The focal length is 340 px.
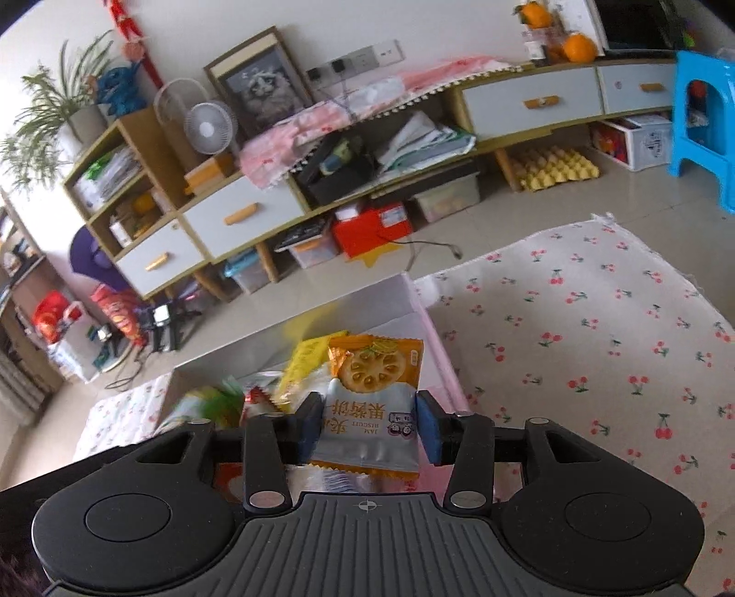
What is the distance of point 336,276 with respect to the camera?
1044 mm

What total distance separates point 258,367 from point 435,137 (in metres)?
0.825

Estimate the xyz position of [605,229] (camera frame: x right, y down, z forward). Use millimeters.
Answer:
(225, -83, 263)

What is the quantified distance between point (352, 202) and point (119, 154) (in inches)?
31.40

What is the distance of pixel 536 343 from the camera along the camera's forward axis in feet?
0.744

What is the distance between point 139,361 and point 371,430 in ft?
4.836

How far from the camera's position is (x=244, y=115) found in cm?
97.9

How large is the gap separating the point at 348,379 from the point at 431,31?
121.8 cm

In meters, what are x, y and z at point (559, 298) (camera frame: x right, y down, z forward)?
(0.152, -0.014, 0.244)

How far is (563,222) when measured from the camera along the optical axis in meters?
0.802

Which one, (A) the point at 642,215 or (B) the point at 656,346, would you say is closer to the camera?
(B) the point at 656,346

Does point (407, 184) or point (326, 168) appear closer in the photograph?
point (326, 168)

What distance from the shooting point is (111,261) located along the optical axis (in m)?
1.060

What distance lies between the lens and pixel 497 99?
76.1 cm

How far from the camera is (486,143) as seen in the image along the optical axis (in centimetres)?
84.9

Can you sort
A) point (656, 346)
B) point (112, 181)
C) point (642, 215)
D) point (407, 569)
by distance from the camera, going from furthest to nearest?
point (112, 181)
point (642, 215)
point (656, 346)
point (407, 569)

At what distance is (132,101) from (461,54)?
1.147 metres

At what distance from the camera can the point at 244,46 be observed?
0.806 m

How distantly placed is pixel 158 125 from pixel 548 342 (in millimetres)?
1276

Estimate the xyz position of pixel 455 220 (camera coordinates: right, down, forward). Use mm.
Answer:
(265, -296, 1007)

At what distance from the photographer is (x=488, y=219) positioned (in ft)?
3.093

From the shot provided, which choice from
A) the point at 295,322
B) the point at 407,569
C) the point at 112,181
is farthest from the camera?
the point at 112,181
